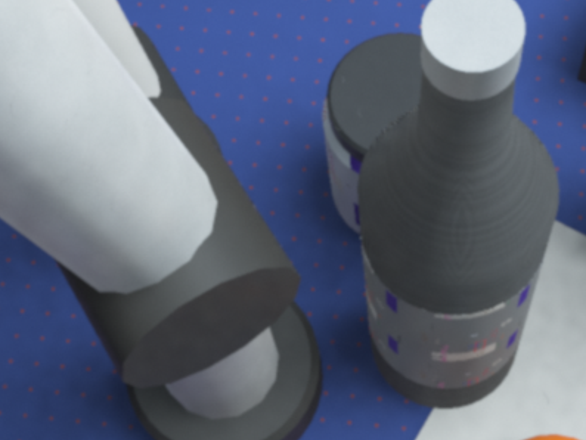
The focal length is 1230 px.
**How far into the scene is the point at column 569, row 198, counting from the camera, in meters? No need to be exact. Tell me briefly.**
0.66 m.

**Pick the farther one: the point at column 95, row 98 or the point at column 527, row 201. Tell me briefly.**
The point at column 527, row 201 is the farther one.

**Find the depth of the point at column 191, row 203. (Unit: meters) No need to be exact. Tell me briefly.**
0.40 m.

**Camera-to-point at column 27, row 173 range, in meters? No need to be exact. Tell me briefly.**
I'd say 0.32 m.

**How far is the point at column 143, row 236 from where the picture was taken, in meters? No need to be exact. Tell me briefly.**
Close to 0.38 m.

